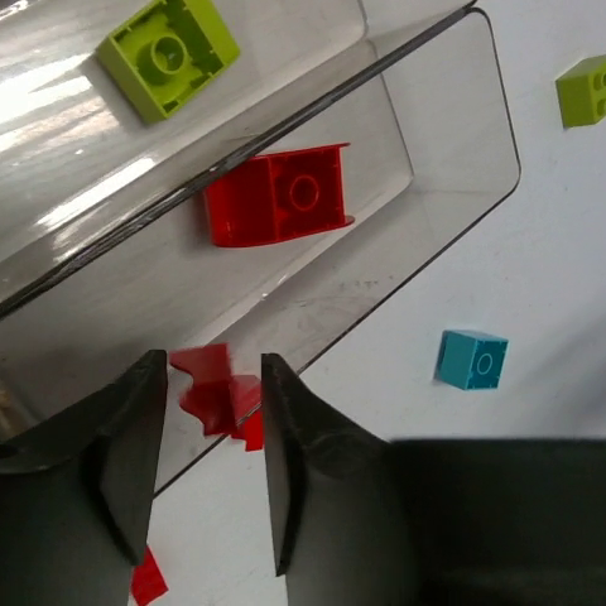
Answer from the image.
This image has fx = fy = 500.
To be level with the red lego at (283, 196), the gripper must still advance 7 cm.
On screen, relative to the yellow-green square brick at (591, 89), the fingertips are lower.
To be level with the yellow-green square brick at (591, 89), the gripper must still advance 21 cm.
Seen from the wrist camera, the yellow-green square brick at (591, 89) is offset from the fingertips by 22 cm right.
